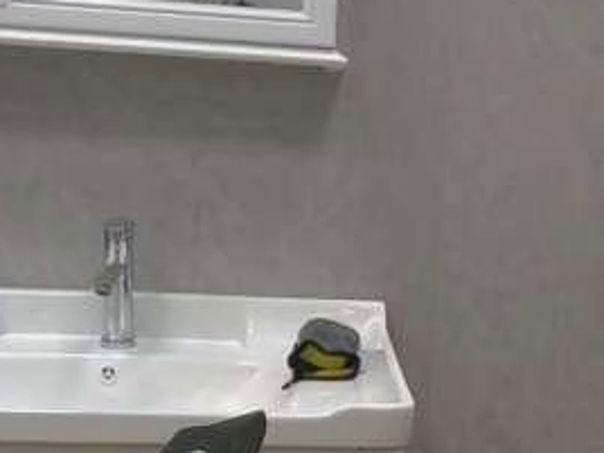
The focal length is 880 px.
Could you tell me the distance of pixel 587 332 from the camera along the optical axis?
4.687 feet

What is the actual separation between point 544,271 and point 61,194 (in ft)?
2.534

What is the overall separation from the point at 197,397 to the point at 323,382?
0.665ft

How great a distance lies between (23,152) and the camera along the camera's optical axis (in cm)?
141.1

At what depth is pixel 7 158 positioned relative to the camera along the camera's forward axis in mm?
1413

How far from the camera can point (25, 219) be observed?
56.02 inches

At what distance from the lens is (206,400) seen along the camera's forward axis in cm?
130.0

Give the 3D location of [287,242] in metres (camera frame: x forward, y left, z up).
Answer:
(1.422, 0.020, -0.026)

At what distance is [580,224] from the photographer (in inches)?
55.50

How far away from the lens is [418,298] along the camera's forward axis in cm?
142.9

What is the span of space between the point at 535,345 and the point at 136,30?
0.793m

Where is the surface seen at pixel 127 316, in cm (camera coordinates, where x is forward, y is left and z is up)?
(136.3, 25.5, -13.5)

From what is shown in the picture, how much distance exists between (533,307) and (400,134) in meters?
0.362

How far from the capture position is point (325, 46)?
1.276m

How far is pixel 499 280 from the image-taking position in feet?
4.669

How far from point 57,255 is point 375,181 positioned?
50.5 cm

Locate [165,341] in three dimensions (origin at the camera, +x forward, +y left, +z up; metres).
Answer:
(1.393, 0.204, -0.177)

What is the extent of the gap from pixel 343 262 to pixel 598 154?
0.453 m
